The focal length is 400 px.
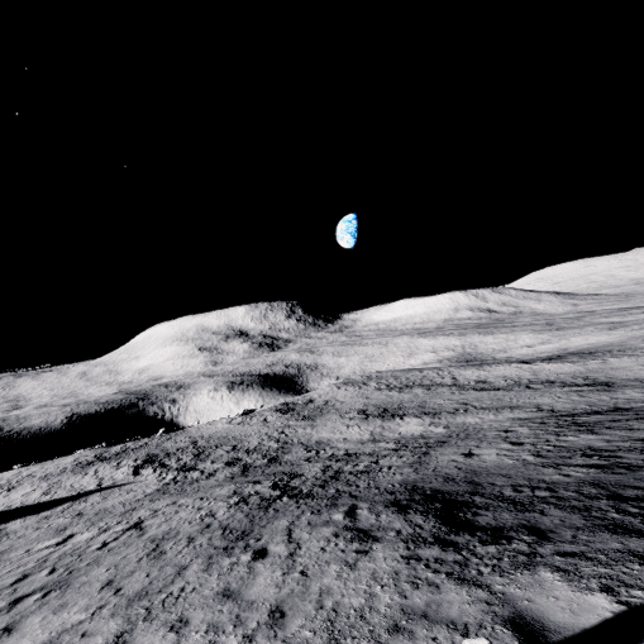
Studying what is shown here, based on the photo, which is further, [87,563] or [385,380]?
[385,380]

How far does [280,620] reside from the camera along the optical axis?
702cm

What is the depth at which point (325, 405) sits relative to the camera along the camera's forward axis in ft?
178

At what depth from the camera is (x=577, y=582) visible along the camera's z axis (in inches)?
263

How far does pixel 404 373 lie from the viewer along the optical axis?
7217 centimetres

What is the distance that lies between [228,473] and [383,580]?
21969 millimetres

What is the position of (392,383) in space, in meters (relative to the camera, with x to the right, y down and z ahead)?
(10.73, 9.93, 63.34)

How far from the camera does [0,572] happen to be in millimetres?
13114

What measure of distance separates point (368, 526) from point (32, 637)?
799 cm

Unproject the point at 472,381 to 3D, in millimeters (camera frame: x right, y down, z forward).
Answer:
(19919, 8255, 55504)

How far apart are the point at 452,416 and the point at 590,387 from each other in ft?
49.4

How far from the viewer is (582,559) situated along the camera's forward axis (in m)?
7.40

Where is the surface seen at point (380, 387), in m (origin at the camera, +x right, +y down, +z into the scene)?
(8.56, 10.26, 61.66)

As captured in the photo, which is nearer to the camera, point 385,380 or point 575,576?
point 575,576

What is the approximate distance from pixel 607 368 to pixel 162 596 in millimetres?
55792

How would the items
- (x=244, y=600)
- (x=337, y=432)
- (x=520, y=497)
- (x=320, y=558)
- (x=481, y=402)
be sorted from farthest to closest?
1. (x=481, y=402)
2. (x=337, y=432)
3. (x=520, y=497)
4. (x=320, y=558)
5. (x=244, y=600)

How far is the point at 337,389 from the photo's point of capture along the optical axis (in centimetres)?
6677

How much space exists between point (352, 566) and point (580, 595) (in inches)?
167

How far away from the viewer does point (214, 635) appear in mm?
6854

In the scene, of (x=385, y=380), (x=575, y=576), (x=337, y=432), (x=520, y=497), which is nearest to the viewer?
(x=575, y=576)

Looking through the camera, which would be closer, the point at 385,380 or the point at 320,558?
the point at 320,558

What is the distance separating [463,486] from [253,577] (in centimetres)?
804

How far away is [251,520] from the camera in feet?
45.6
